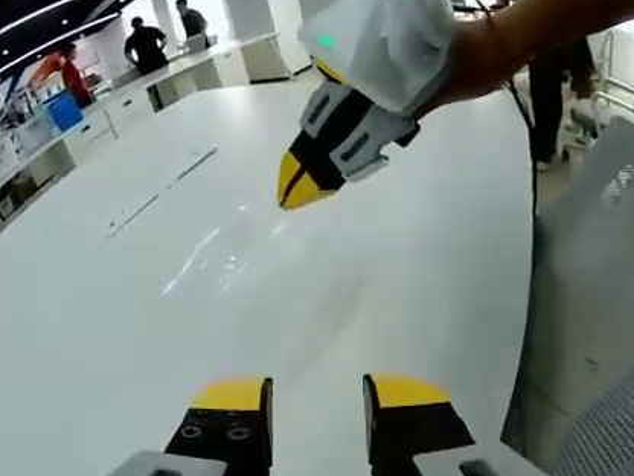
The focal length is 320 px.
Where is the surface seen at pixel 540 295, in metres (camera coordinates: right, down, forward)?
(0.222, 0.059, 0.263)

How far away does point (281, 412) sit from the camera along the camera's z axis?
22.5cm

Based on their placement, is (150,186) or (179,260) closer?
(179,260)

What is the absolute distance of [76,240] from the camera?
0.482 m

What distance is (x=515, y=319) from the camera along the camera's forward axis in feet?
0.789

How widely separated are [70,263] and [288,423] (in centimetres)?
46.0

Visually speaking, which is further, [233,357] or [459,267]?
[459,267]

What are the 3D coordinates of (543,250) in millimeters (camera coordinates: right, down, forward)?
(249, 16, 293)

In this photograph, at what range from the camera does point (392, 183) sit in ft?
1.391

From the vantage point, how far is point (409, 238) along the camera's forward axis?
0.342m

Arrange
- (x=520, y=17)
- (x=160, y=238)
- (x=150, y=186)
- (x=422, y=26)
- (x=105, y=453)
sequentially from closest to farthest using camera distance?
(x=422, y=26) → (x=520, y=17) → (x=105, y=453) → (x=160, y=238) → (x=150, y=186)

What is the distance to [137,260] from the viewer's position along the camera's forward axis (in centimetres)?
40.1

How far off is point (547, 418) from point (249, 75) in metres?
4.591

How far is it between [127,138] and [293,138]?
0.686 m

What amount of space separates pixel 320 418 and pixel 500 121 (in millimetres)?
586

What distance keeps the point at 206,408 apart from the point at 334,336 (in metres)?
0.196

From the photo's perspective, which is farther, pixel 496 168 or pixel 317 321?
pixel 496 168

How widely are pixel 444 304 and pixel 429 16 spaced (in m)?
0.232

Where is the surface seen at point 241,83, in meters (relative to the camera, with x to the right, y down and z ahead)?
(-0.807, -1.651, 3.116)

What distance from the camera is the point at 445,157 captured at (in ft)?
1.481

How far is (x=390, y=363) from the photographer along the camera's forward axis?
24.1cm

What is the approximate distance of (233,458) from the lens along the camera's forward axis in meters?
0.061

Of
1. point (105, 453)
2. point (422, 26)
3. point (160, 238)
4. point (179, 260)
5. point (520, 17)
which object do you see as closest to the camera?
point (422, 26)
